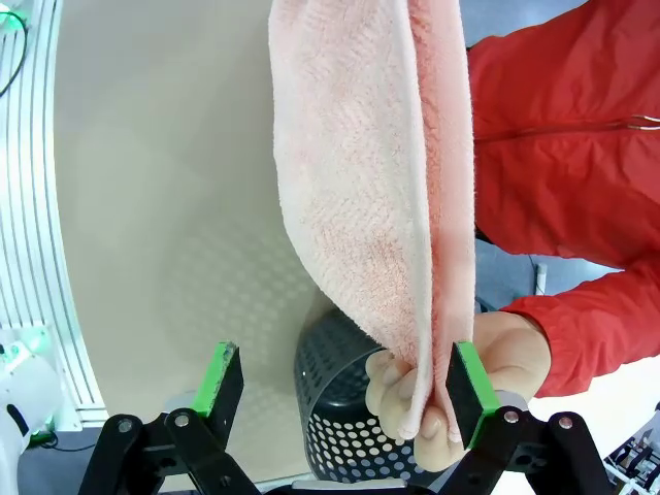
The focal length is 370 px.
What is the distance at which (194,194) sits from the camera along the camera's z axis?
479mm

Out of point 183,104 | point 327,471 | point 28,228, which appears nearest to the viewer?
point 327,471

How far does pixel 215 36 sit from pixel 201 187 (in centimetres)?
21.8

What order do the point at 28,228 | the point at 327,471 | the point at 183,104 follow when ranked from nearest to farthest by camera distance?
the point at 327,471
the point at 183,104
the point at 28,228

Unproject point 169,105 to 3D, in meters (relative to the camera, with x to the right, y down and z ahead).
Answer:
(-0.220, -0.202, 0.447)

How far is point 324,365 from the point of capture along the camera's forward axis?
1.331 feet

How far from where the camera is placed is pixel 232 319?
0.524 meters

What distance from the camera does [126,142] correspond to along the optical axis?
1.440 feet

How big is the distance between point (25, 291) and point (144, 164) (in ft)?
1.304

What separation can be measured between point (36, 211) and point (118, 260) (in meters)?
0.268

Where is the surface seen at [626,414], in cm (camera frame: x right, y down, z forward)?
(109.6, 59.3, 97.6)

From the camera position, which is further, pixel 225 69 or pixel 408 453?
pixel 408 453

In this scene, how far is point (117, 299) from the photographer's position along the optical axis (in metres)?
0.471

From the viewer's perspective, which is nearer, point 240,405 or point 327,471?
point 327,471

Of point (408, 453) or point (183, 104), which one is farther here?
point (408, 453)

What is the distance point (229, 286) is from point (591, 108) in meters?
0.520

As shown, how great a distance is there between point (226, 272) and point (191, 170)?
15.0 centimetres

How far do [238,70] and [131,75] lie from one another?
154 millimetres

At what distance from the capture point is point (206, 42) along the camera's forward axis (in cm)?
44.3

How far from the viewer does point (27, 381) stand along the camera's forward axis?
1.591 ft

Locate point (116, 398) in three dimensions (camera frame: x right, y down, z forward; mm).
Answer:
(-342, 229, 492)

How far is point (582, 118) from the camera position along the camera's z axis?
33.7cm

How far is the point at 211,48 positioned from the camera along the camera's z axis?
446 mm
